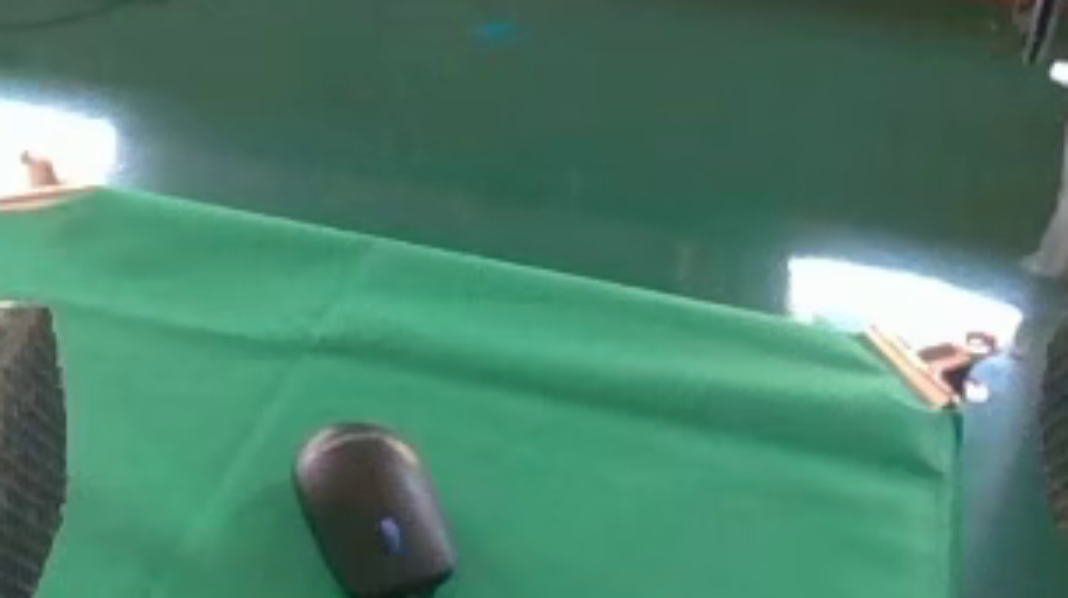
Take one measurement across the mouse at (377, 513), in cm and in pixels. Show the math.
Actual size ≈ 6.3 cm
Endpoints: (311, 539), (436, 492)
Apparent size = √((436 - 311)² + (539 - 492)²) = 134 px
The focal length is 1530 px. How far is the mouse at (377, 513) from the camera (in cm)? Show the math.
Distance = focal length · actual size / apparent size = 1530 · 6.3 / 134 = 71.9 cm
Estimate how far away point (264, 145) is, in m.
2.77
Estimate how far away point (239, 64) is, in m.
3.03
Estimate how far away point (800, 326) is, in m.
0.90
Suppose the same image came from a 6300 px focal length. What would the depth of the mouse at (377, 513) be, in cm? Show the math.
Distance = focal length · actual size / apparent size = 6300 · 6.3 / 134 = 296.2 cm
